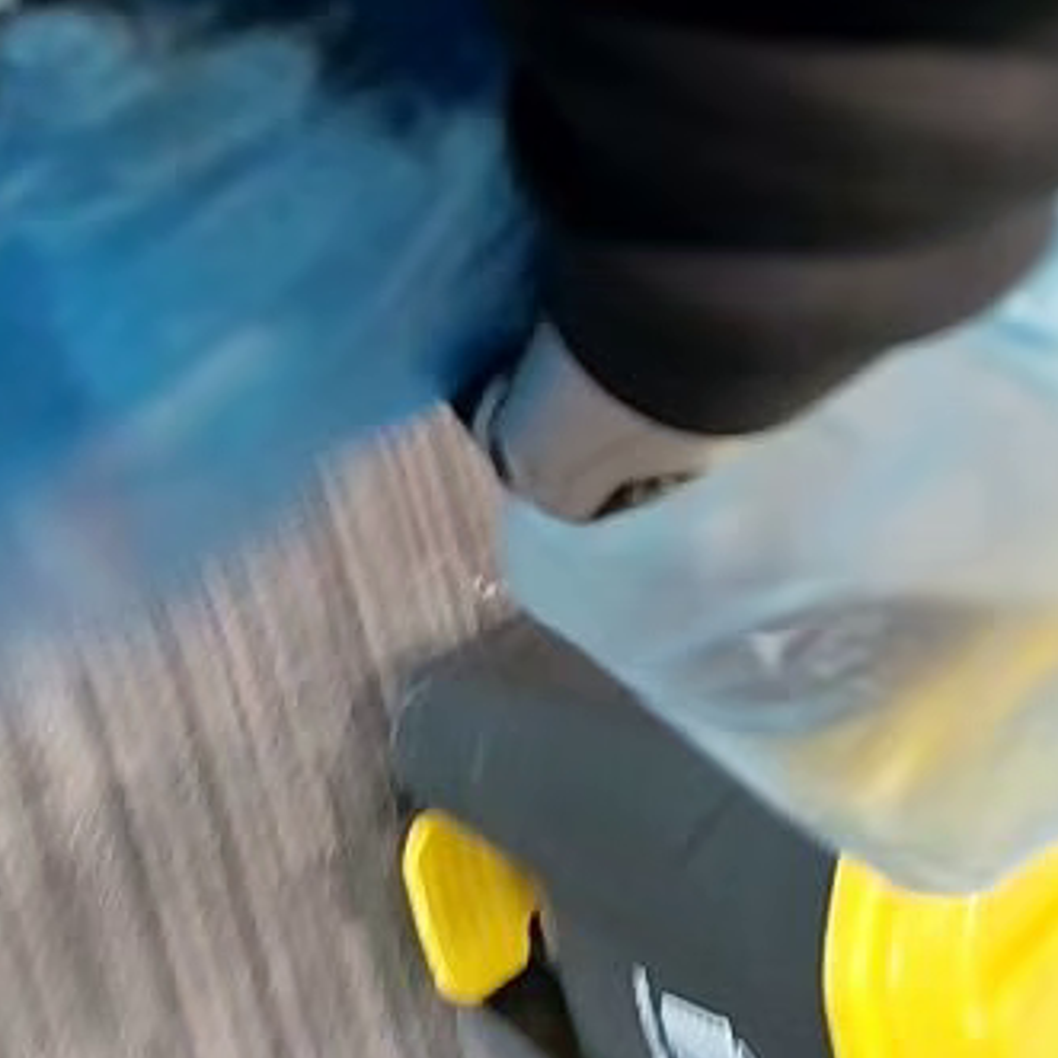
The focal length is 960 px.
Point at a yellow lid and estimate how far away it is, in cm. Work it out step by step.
Position in the image: (468, 899)
Edges: (450, 819), (497, 985)
Apparent size = √((497 - 450)² + (985 - 819)²) = 173 px
True size ≈ 10.9 cm
Distance from the camera = focal length · true size / apparent size = 960 · 10.9 / 173 = 60.5 cm
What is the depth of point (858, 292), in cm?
6.2
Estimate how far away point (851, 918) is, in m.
0.293
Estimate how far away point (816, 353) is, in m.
0.069
